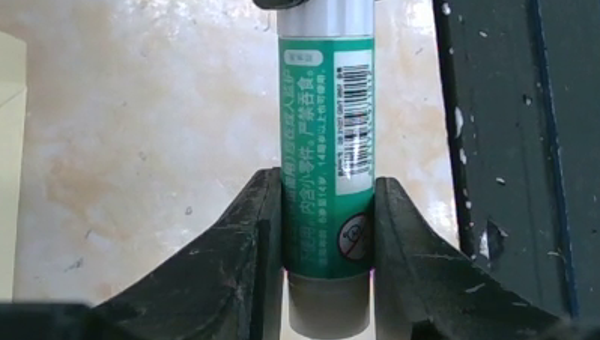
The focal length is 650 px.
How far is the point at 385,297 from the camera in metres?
0.11

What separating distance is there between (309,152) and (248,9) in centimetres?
17.2

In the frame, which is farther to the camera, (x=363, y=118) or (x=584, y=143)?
(x=584, y=143)

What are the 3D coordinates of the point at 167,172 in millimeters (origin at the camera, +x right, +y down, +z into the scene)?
(-53, 0, 265)

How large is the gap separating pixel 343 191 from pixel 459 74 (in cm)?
22.0

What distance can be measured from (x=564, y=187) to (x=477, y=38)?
9.4 cm

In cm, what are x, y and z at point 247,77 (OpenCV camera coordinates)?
(-2.3, -4.1, 28.1)

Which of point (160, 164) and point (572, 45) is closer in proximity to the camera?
point (160, 164)

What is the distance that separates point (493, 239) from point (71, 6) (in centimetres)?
22.6

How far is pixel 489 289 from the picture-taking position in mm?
84

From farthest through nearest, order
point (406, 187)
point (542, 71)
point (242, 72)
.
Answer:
1. point (542, 71)
2. point (406, 187)
3. point (242, 72)

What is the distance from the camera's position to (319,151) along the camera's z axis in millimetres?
126

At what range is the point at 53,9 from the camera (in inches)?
9.82

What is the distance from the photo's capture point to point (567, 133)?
35.2 cm

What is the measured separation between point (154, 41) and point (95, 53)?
0.94 inches

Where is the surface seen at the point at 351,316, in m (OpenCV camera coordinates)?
(0.011, 0.029, 0.134)

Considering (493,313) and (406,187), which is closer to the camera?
(493,313)

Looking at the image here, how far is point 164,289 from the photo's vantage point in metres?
0.09

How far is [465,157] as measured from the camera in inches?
12.84

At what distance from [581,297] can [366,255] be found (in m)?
0.26

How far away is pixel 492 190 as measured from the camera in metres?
0.33

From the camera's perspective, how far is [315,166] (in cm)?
12.7

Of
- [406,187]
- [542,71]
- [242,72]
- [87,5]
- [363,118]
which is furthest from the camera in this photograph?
[542,71]
